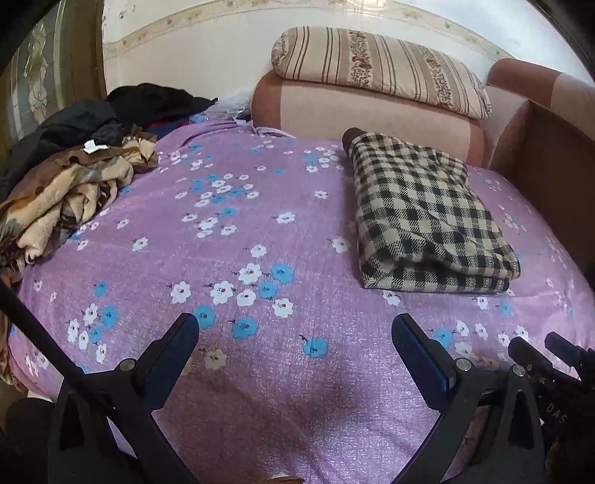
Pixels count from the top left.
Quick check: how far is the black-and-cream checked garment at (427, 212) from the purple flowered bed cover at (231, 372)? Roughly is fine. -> Around 25 cm.
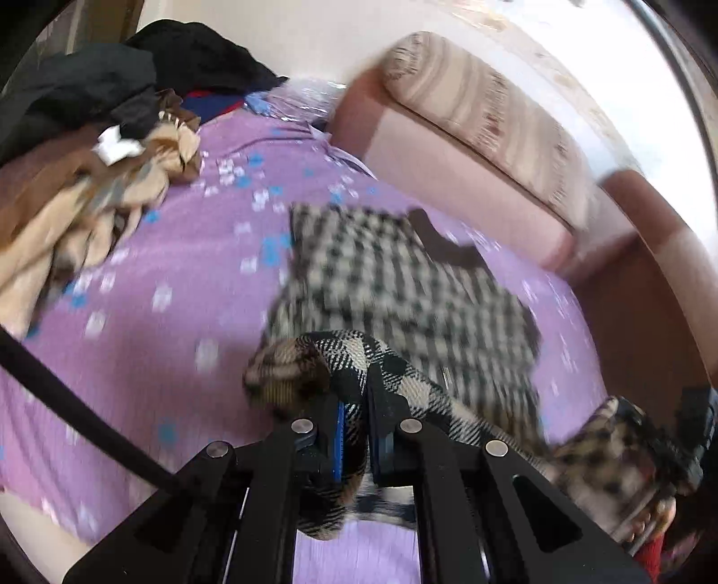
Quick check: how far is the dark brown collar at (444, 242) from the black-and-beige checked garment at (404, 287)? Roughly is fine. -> Around 20 cm.
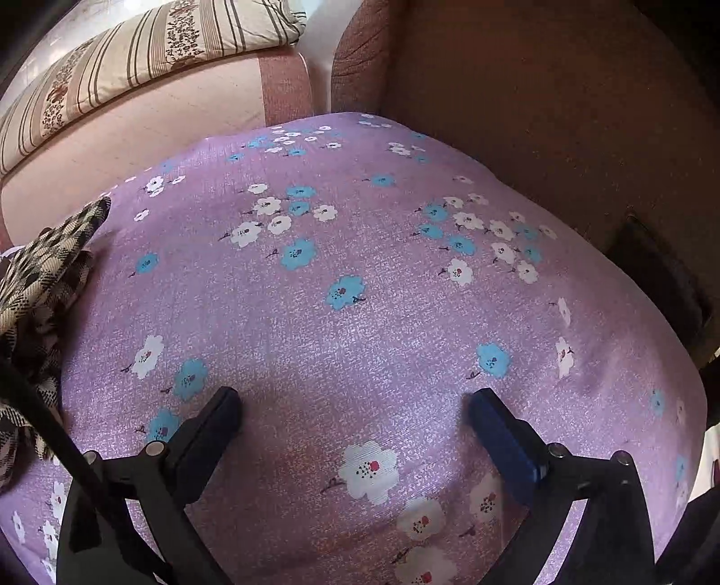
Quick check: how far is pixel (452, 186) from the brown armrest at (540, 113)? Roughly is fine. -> Around 19 cm.
